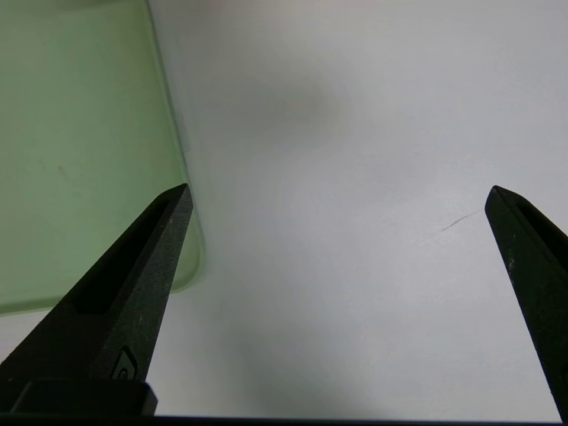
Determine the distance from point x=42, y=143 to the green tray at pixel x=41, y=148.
0.5cm
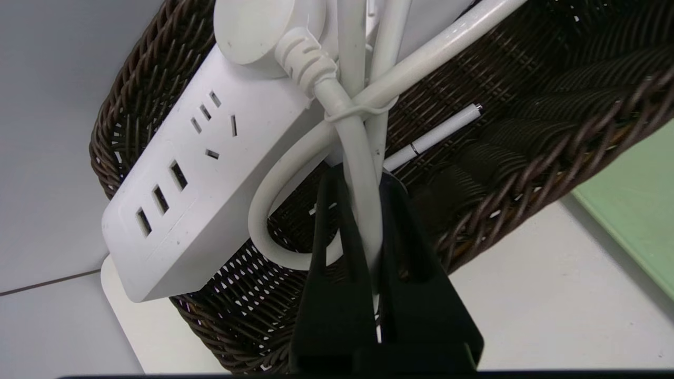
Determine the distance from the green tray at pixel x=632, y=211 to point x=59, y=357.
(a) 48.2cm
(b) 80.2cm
(a)
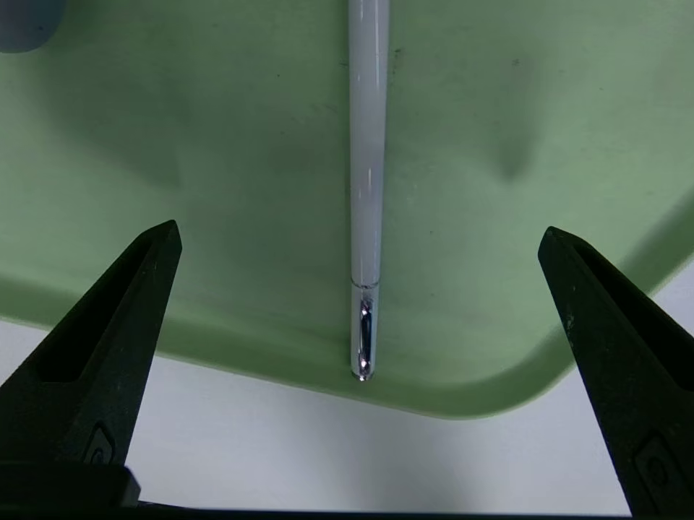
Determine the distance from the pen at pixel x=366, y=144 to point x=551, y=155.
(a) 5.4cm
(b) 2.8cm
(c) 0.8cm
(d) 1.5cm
(a)
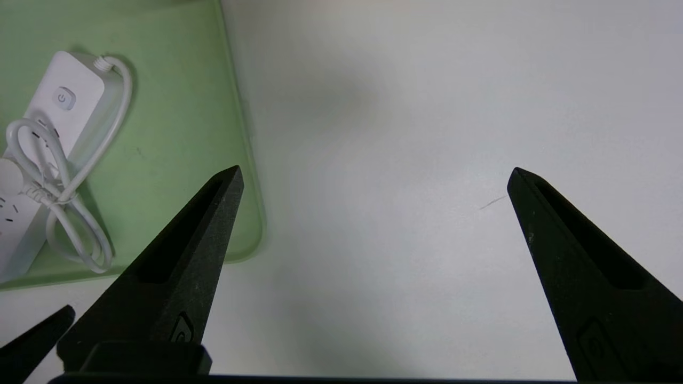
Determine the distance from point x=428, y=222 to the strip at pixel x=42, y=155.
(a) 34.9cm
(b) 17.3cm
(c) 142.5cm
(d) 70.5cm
(a)
